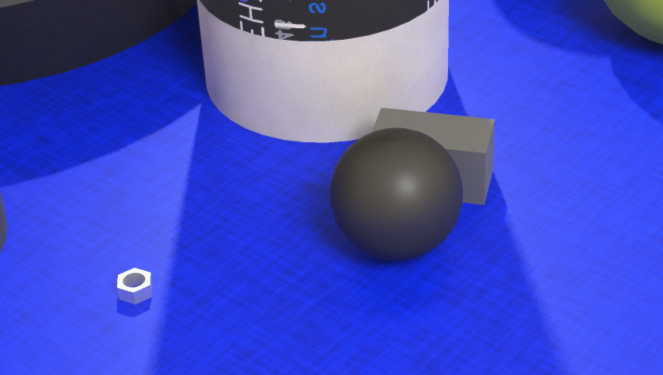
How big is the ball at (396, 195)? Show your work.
Actual size ~ 3.9 cm
Edge pixels: (396, 127), (396, 260)
Size in the image = 260 - 127 = 133 px
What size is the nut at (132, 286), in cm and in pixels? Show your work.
Actual size ~ 1.0 cm
Edge pixels: (117, 286), (152, 286)
Size in the image = 152 - 117 = 35 px
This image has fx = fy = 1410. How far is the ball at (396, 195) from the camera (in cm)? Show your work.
Distance from the camera = focal length * actual size / size in the image = 1410 * 3.9 / 133 = 41.3 cm
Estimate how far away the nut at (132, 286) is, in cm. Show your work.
Distance from the camera = focal length * actual size / size in the image = 1410 * 1.0 / 35 = 40.3 cm
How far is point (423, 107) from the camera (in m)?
0.49
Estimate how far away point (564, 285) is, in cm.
41.7
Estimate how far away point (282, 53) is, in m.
0.46
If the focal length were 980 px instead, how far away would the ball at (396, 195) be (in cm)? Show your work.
Distance from the camera = focal length * actual size / size in the image = 980 * 3.9 / 133 = 28.7 cm
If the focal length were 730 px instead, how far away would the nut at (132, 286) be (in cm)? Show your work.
Distance from the camera = focal length * actual size / size in the image = 730 * 1.0 / 35 = 20.9 cm
